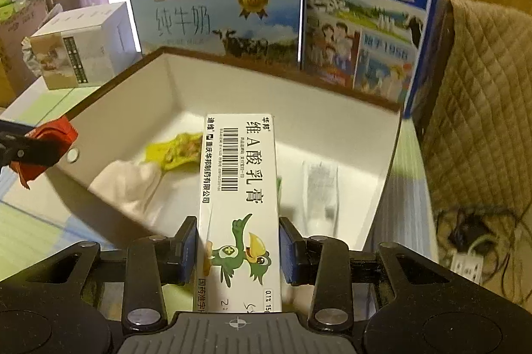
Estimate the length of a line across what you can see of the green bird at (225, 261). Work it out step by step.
Physical size ≈ 2.6 cm
Endpoints: (204, 271), (264, 245)
Size in the image = √((264 - 204)² + (271 - 245)²) = 65 px
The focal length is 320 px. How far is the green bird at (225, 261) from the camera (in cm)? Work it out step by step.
Distance from the camera = focal length × physical size / size in the image = 320 × 2.6 / 65 = 12.8 cm
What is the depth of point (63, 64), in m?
0.570
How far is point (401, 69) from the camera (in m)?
0.432
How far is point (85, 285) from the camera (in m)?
0.067
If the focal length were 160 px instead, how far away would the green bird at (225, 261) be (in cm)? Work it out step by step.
Distance from the camera = focal length × physical size / size in the image = 160 × 2.6 / 65 = 6.4 cm
